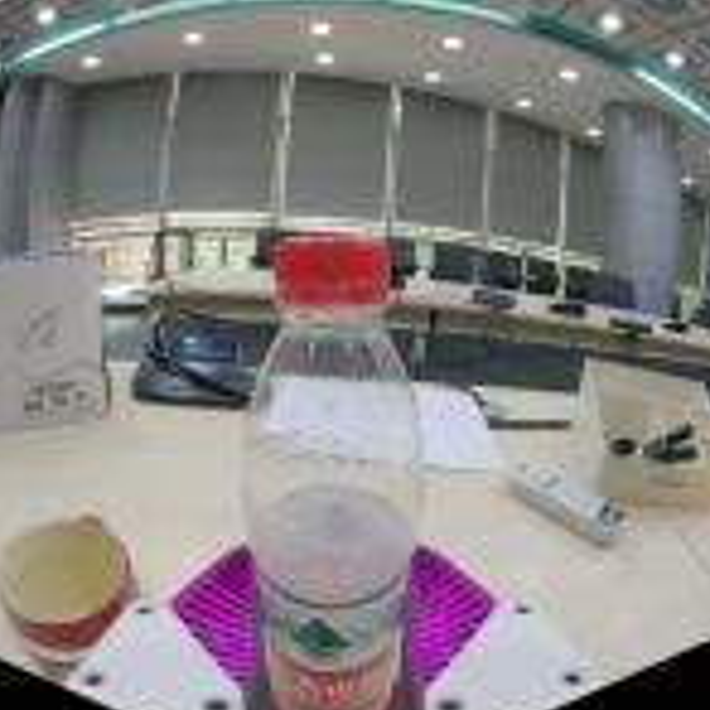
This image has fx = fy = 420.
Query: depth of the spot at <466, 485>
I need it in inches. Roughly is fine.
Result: 17
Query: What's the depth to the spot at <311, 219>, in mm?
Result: 4787
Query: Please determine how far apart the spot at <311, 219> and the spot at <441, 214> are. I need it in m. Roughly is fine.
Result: 1.64
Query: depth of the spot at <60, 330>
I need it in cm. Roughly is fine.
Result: 42
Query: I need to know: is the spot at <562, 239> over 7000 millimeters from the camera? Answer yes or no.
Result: no
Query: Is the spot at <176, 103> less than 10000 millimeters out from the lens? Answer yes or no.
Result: yes
